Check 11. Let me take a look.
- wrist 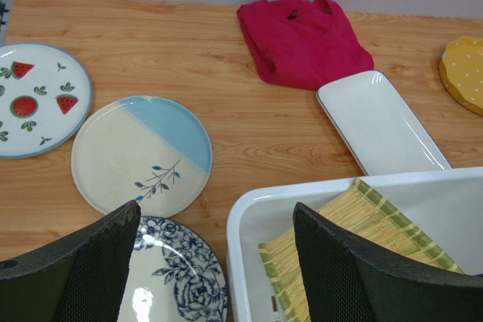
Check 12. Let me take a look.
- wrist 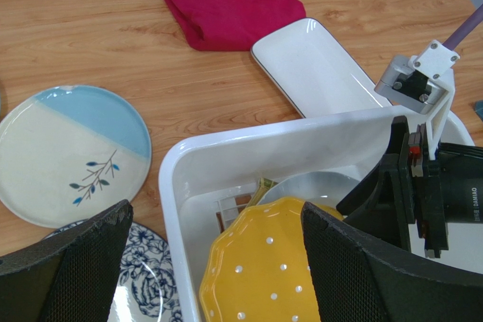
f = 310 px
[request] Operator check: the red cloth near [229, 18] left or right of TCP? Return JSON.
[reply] {"estimate": "right"}
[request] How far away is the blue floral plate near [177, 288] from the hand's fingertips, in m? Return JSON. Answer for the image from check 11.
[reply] {"estimate_m": 0.295}
